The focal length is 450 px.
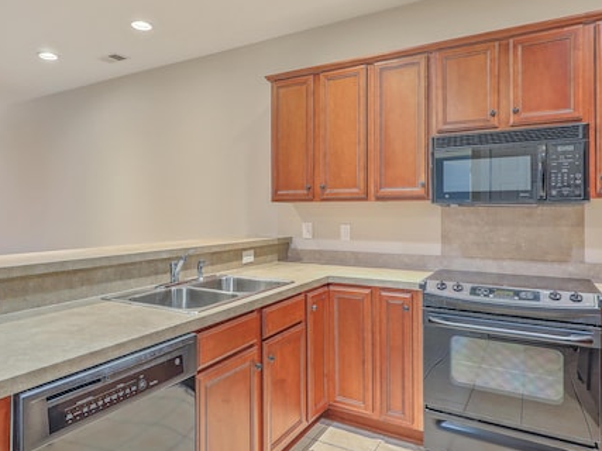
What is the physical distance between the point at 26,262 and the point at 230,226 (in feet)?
7.16

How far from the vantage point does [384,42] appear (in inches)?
127

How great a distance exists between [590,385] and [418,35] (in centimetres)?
228

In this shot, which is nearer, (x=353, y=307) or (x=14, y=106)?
(x=353, y=307)

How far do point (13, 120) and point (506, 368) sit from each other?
19.7 ft

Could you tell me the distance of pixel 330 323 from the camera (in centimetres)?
281

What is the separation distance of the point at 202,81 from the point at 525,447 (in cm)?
354

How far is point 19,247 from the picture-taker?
553 cm

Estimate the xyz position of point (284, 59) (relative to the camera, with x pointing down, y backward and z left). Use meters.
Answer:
(-1.34, -3.61, 0.14)

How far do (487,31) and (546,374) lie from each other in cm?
198

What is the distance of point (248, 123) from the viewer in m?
3.78

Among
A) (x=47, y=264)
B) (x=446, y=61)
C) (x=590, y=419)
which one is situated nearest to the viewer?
(x=47, y=264)

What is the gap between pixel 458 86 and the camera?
267 cm

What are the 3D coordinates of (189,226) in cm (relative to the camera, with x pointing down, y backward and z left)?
(0, -419, 105)

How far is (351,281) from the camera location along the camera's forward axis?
9.07ft

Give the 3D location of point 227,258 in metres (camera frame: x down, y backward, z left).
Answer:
(0.22, -3.02, 0.50)

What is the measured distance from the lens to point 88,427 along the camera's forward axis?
1331 mm

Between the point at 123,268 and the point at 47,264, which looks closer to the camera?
the point at 47,264

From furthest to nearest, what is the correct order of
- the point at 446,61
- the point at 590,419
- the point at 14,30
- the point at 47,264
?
the point at 14,30 → the point at 446,61 → the point at 590,419 → the point at 47,264

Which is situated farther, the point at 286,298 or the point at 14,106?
the point at 14,106

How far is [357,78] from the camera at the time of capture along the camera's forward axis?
295 cm

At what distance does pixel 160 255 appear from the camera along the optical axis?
2.44 m

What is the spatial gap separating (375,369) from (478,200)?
3.71 feet
